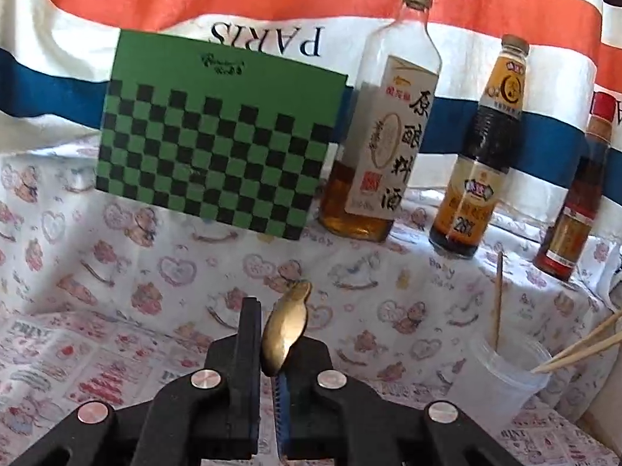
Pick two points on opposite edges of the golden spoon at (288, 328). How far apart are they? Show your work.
Real size ~ 1.0 cm
Edge pixels: (268, 318), (301, 335)
Size in pixels = sqrt((301 - 268)**2 + (335 - 318)**2) = 37 px
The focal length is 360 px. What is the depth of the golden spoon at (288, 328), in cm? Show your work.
Distance from the camera = focal length * real size / size in pixels = 360 * 1.0 / 37 = 9.7 cm
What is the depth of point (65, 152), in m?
0.333
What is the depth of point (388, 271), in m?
0.308
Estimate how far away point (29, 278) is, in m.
0.320
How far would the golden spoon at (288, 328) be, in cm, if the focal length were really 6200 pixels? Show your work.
Distance from the camera = focal length * real size / size in pixels = 6200 * 1.0 / 37 = 167.6 cm
